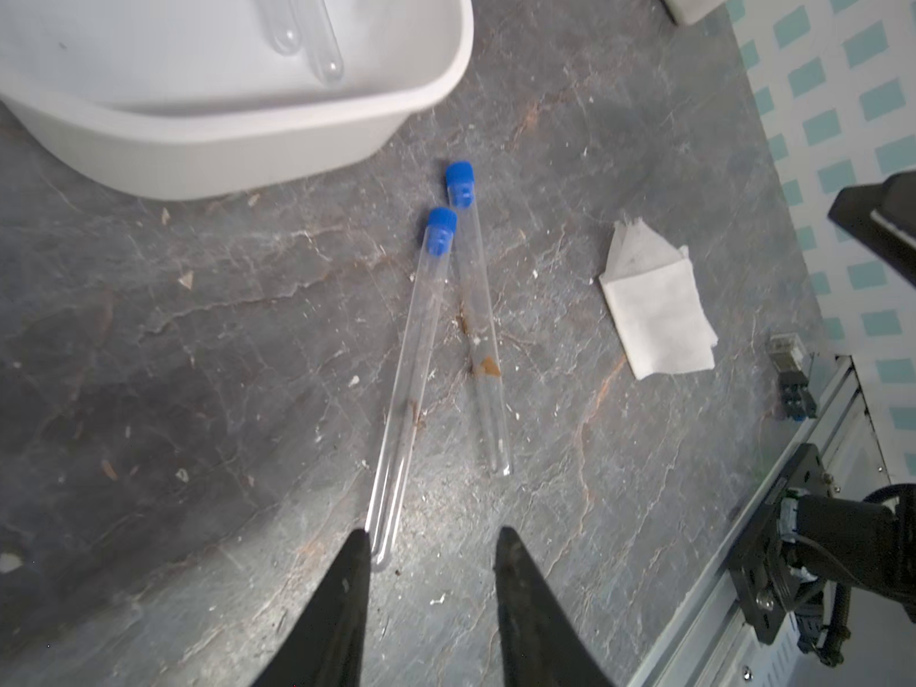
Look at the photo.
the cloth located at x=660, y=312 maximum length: 103 millimeters.
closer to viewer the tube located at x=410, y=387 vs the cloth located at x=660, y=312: The tube.
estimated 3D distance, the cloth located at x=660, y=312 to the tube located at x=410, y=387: 190 millimeters.
